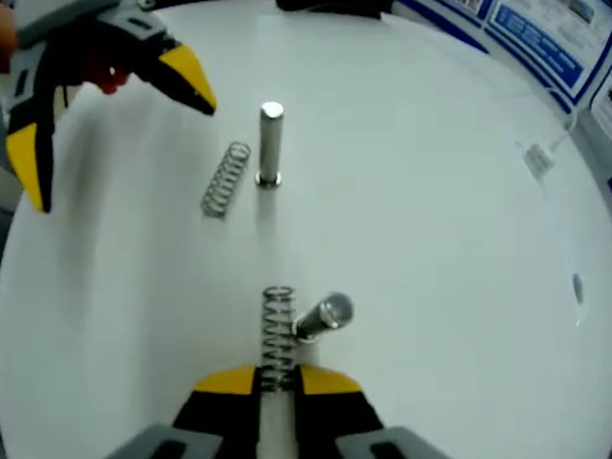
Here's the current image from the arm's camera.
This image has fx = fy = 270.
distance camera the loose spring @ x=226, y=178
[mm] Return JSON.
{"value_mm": 163}
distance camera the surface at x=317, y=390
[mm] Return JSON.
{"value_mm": 83}
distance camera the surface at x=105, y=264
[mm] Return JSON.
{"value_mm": 124}
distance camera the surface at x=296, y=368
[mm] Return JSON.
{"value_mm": 110}
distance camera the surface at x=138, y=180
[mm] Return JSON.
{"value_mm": 155}
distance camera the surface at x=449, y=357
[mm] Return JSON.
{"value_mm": 132}
